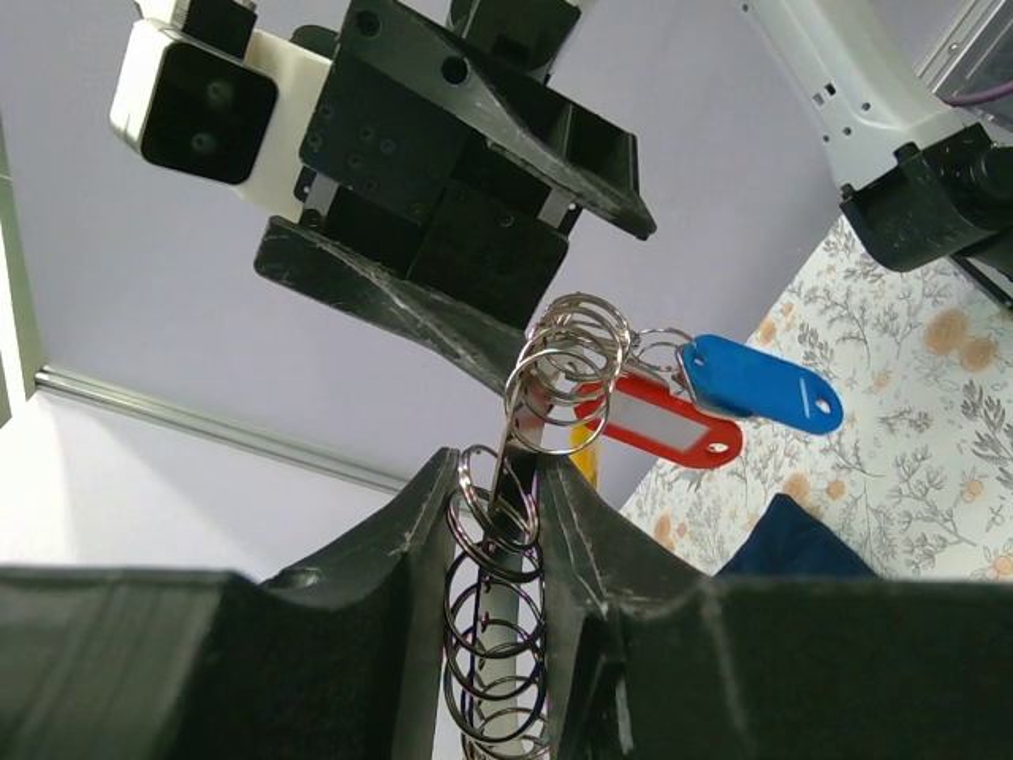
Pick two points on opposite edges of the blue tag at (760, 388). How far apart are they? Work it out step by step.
Real span ≈ 1.7 cm
Edges: (751, 415), (773, 357)
Span in pixels = sqrt((773 - 751)^2 + (415 - 357)^2) = 62 px
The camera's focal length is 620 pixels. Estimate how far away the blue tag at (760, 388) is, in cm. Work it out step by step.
Depth = focal length * real span / span in pixels = 620 * 1.7 / 62 = 17.0 cm
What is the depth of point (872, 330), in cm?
57.9
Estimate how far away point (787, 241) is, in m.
0.771
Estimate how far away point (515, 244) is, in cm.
22.5
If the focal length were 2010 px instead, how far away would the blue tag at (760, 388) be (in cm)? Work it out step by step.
Depth = focal length * real span / span in pixels = 2010 * 1.7 / 62 = 55.1 cm
